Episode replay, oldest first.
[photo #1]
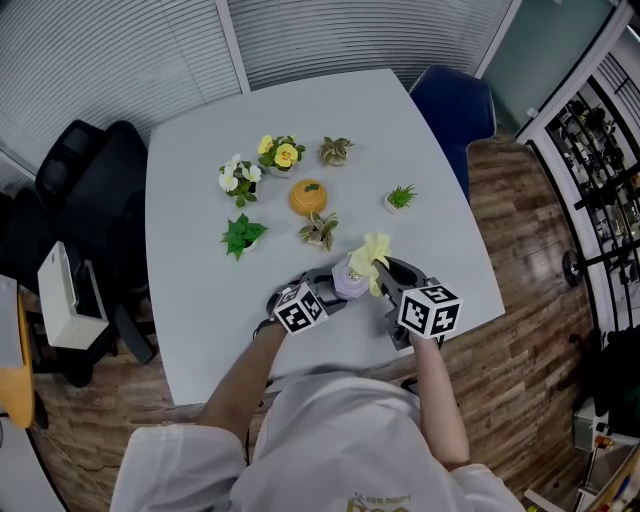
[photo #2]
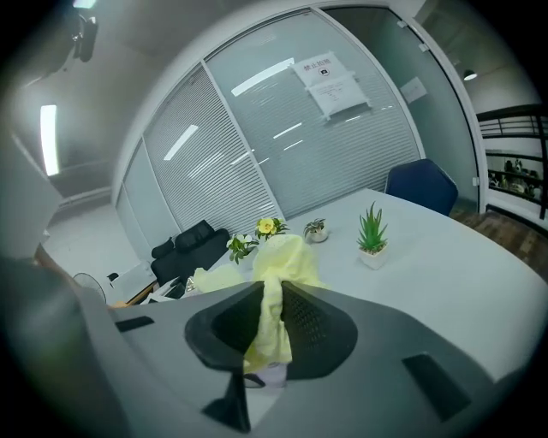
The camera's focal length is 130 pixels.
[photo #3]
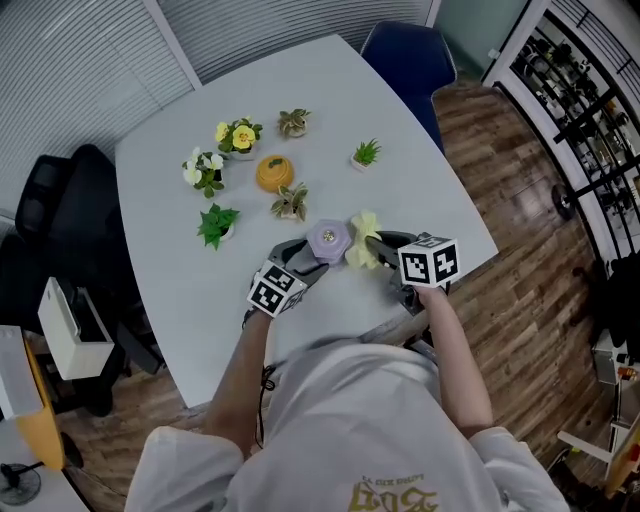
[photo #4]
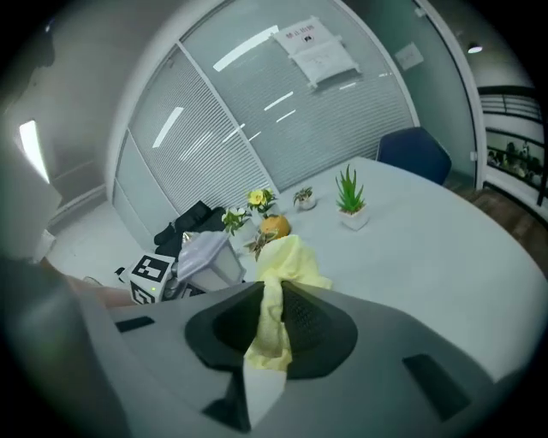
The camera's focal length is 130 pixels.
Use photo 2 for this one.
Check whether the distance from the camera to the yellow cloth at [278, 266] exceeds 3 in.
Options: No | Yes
Yes

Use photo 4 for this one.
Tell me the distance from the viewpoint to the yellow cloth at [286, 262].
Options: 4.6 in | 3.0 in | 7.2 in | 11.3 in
4.6 in

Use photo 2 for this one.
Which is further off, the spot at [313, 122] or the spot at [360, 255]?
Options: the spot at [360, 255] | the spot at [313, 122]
the spot at [313, 122]

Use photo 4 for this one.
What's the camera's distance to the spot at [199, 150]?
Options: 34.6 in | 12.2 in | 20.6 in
34.6 in

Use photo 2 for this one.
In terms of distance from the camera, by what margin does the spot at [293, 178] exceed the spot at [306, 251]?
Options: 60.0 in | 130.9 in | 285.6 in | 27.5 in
27.5 in

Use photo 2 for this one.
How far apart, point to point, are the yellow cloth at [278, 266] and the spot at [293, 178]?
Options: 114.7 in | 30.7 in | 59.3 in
30.7 in

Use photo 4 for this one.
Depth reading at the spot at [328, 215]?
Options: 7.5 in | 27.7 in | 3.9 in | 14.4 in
14.4 in

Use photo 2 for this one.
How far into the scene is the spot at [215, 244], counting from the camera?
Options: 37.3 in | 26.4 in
37.3 in

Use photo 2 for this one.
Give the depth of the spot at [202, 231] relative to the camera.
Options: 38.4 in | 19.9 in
38.4 in

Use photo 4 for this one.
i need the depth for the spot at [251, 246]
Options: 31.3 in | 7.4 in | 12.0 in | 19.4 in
12.0 in

